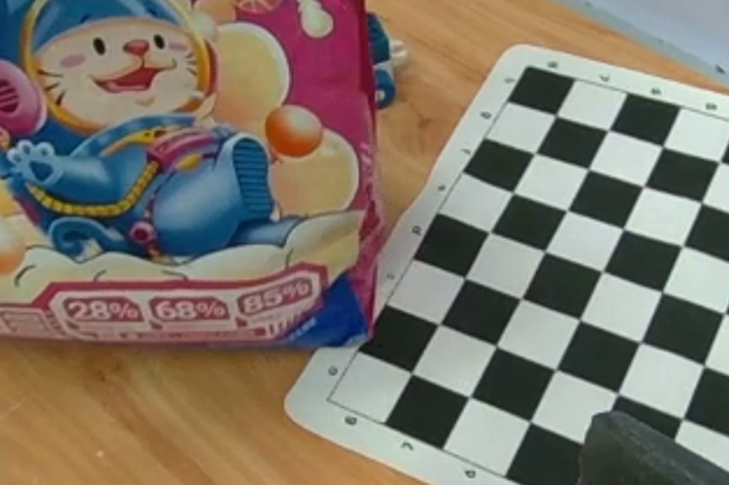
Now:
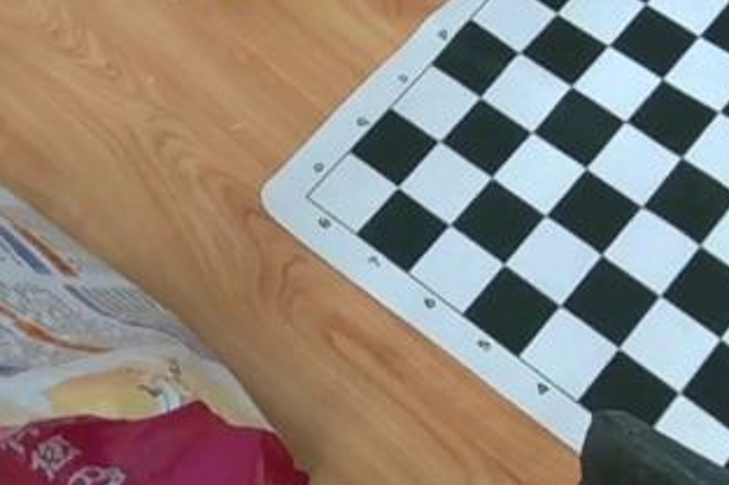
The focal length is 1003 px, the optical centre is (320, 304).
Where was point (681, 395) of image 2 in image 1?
hidden
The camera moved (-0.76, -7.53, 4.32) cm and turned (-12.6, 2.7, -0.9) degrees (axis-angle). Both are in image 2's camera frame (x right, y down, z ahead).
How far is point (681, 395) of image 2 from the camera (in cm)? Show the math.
Same point in image 1: hidden, so can't triangulate
Depth ~ 50.2 cm
